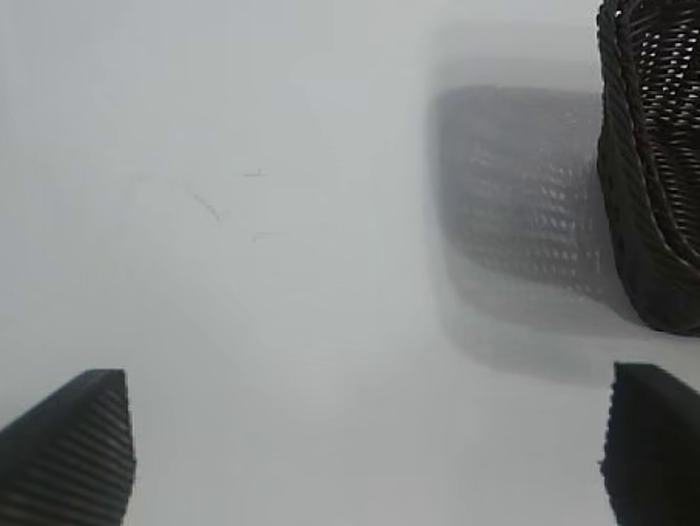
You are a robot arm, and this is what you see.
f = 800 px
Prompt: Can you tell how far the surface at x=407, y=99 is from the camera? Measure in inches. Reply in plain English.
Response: The distance from the camera to the surface at x=407, y=99 is 19.9 in.

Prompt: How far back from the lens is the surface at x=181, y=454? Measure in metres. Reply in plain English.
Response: The distance between the lens and the surface at x=181, y=454 is 0.361 m.

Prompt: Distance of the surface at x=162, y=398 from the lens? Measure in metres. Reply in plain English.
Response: The surface at x=162, y=398 lies at roughly 0.376 m from the camera.

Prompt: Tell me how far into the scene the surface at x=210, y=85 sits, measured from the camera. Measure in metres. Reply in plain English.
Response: Along the camera's viewing axis, the surface at x=210, y=85 is 0.502 m out.

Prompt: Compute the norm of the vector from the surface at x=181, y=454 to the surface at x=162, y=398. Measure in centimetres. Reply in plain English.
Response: Taking depth into account, the surface at x=181, y=454 and the surface at x=162, y=398 are 2.9 cm apart.

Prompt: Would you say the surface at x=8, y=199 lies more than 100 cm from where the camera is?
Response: no

